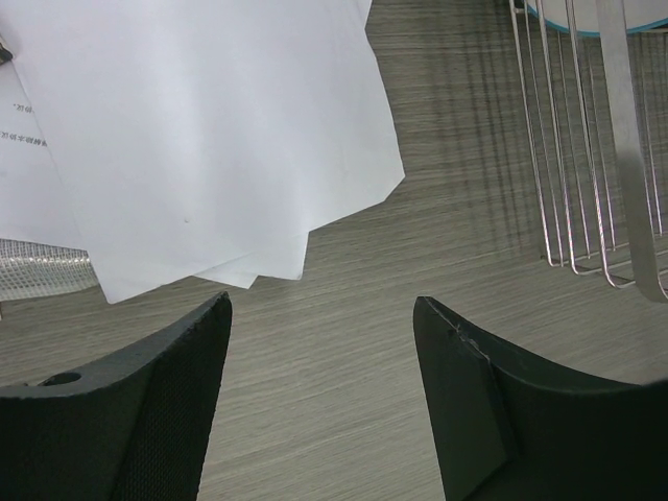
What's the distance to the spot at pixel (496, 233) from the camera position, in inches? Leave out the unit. 12.8
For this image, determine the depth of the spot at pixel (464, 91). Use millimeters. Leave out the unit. 310
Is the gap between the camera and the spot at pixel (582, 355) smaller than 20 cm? No.
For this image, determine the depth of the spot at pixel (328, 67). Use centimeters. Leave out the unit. 26.8
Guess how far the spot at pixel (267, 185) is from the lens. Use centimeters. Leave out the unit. 25.0
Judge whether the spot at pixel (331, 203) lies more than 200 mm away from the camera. Yes.
